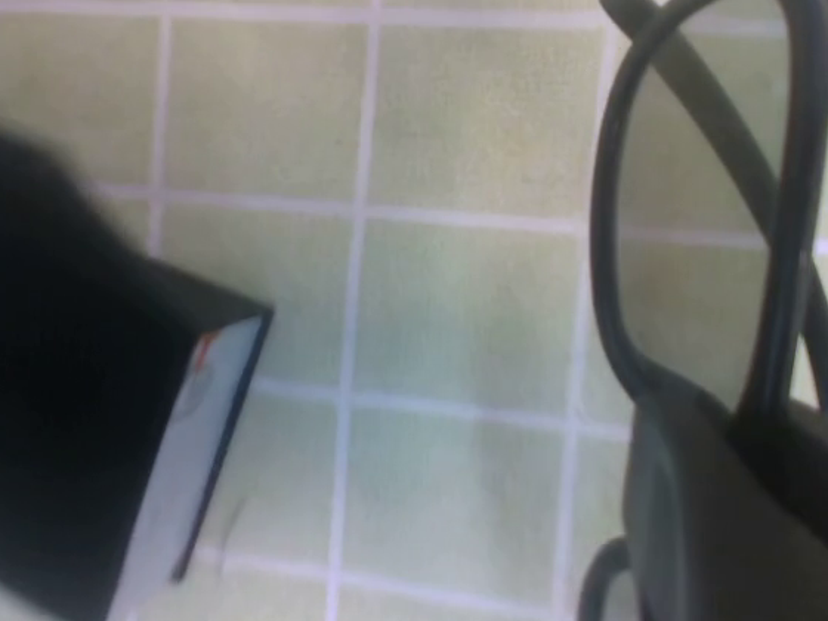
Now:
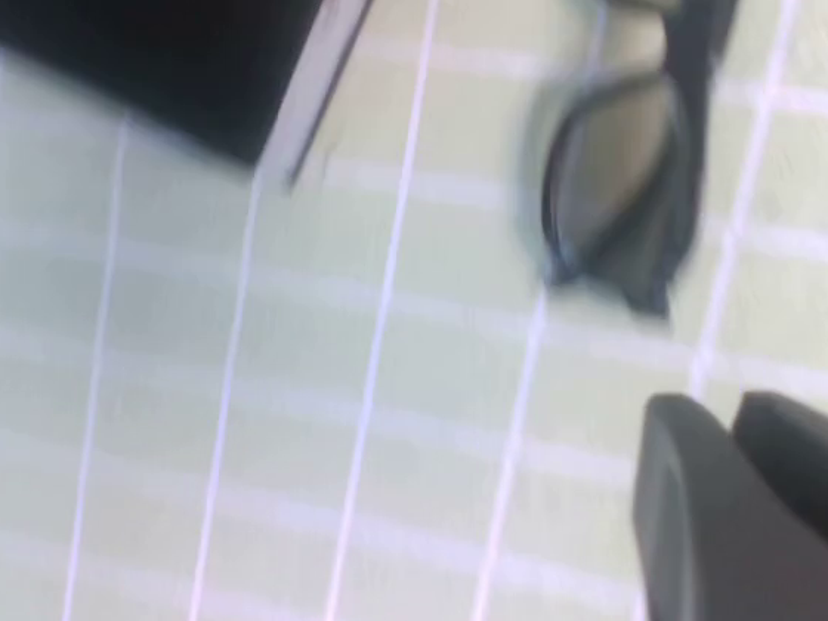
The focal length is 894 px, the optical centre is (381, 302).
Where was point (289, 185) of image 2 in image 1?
[181, 571]
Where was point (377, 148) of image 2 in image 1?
[294, 524]
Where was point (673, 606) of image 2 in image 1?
on the gripper
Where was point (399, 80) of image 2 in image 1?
[316, 436]
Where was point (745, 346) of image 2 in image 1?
out of view
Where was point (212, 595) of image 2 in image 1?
out of view
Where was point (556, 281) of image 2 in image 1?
out of view
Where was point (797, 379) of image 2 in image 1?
out of view
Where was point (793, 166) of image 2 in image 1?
out of view
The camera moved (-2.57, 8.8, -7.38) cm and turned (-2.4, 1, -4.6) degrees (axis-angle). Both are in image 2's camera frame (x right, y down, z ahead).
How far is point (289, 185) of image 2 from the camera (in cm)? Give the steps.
Match in image 1: (181, 571)
Lens distortion: small
Corrected for the turn = (181, 571) rotated by (2.4, -1, 4.6) degrees = (148, 514)
Parallax in y = 514 − 185 = 329 px
Pixels from centre = 514 − 302 = 212 px
Depth = (focal length × move down − pixels from centre × move ahead) ÷ parallax = (894 × 8.8 − 212 × (-7.38)) ÷ 329 = (7867.2 − (-1564.56)) ÷ 329 = 9431.76 ÷ 329 = 28.7 cm
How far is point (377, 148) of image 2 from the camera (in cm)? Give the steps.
Match in image 1: (294, 524)
Lens distortion: small
Corrected for the turn = (294, 524) rotated by (2.4, -1, 4.6) degrees = (263, 477)
Parallax in y = 477 − 148 = 329 px
Pixels from centre = 477 − 302 = 175 px
Depth = (focal length × move down − pixels from centre × move ahead) ÷ parallax = (894 × 8.8 − 175 × (-7.38)) ÷ 329 = (7867.2 − (-1291.5)) ÷ 329 = 9158.7 ÷ 329 = 27.8 cm
